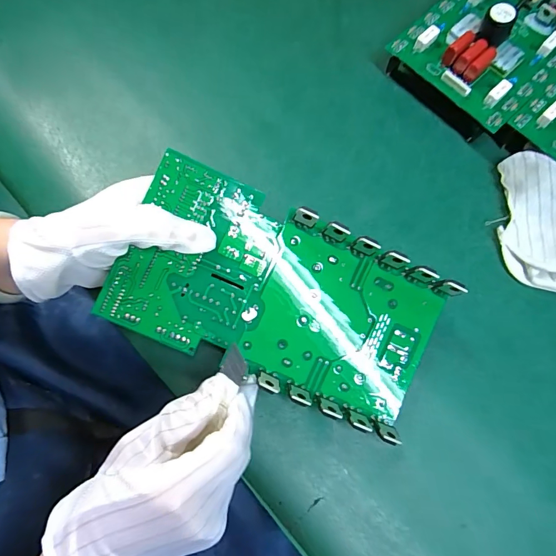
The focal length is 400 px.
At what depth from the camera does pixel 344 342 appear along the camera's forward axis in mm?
295

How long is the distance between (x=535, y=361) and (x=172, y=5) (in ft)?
1.594

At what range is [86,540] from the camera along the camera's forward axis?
215mm

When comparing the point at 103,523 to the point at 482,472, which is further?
the point at 482,472

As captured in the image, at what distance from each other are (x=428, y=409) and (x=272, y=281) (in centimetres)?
16.1

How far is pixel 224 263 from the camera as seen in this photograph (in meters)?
0.285

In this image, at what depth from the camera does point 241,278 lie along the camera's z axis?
286mm

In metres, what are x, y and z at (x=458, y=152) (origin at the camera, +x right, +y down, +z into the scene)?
(0.169, -0.118, 0.380)

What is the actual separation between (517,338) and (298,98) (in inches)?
11.66

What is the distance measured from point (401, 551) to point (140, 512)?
0.621 ft

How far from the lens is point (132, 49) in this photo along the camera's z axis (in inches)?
16.03

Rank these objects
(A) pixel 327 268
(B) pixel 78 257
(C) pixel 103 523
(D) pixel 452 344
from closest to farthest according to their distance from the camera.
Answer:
(C) pixel 103 523
(B) pixel 78 257
(A) pixel 327 268
(D) pixel 452 344

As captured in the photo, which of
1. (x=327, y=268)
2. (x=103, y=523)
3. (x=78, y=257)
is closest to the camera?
(x=103, y=523)

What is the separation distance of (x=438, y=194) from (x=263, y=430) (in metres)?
0.257

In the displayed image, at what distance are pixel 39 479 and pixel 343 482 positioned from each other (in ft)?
0.800

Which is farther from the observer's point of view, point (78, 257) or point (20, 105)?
point (20, 105)

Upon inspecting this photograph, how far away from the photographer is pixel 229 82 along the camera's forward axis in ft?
1.331

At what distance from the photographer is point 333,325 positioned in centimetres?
29.6

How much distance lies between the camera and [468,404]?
0.317 metres

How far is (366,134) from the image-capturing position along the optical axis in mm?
384

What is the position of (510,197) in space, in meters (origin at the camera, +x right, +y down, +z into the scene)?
(0.205, -0.070, 0.357)

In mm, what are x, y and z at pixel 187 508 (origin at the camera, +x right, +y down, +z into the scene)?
(-48, 123, 208)

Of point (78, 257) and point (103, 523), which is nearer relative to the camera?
point (103, 523)
